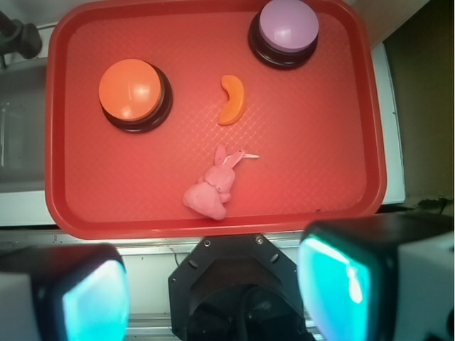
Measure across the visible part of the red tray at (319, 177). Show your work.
Actual size ≈ 41.2 cm
Opposite edges: (46, 119), (379, 119)
Apparent size = 379 - 46 = 333 px
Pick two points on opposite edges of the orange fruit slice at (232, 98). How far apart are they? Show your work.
Actual size ≈ 5.6 cm
Opposite edges: (231, 123), (233, 76)
Apparent size = √((233 - 231)² + (123 - 76)²) = 47 px
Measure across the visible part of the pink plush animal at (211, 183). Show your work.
Actual size ≈ 8.3 cm
Opposite edges: (202, 213), (223, 146)
Apparent size = √((223 - 202)² + (213 - 146)²) = 70 px
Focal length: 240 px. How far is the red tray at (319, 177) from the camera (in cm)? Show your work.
Depth = focal length × actual size / apparent size = 240 × 41.2 / 333 = 29.7 cm
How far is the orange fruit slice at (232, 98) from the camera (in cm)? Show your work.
Depth = focal length × actual size / apparent size = 240 × 5.6 / 47 = 28.6 cm
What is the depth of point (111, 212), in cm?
28.1
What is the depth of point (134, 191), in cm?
28.2
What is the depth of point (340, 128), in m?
0.291
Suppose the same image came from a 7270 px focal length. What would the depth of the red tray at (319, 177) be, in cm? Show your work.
Depth = focal length × actual size / apparent size = 7270 × 41.2 / 333 = 899.5 cm
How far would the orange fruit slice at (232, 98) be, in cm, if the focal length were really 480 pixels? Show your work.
Depth = focal length × actual size / apparent size = 480 × 5.6 / 47 = 57.2 cm
